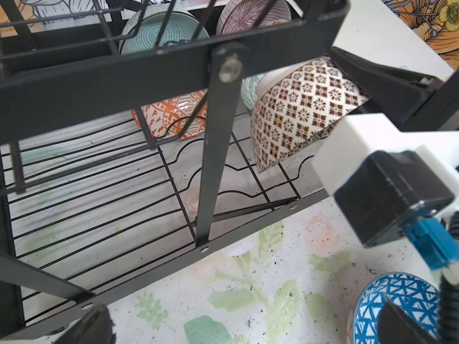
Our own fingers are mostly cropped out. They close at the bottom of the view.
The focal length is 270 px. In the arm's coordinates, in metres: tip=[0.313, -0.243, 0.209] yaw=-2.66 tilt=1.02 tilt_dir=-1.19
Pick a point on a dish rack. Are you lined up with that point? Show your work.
Dish rack: pixel (99, 206)
Where the gripper would land if it went straight down: (210, 336)
Offset right in the picture ~ -0.127 m
Offset up in the picture ~ 0.114 m
Picture right, in the arm's axes = (cos(yaw), sin(yaw)) = (cos(-2.66), sin(-2.66)) = (-0.886, -0.463)
Picture up, in the arm's axes = (-sin(yaw), cos(yaw)) = (0.463, -0.886)
Move = offset right * picture right + offset up * picture up = -0.127 * (-0.886, -0.463) + 0.114 * (0.463, -0.886) = (0.165, -0.042) m
New position = tip + move = (0.313, -0.243) + (0.165, -0.042) = (0.478, -0.285) m
Distance to move = sqrt(0.165**2 + (-0.042)**2) = 0.170 m
Lined up (within 0.02 m)? 0.170 >= 0.02, so no
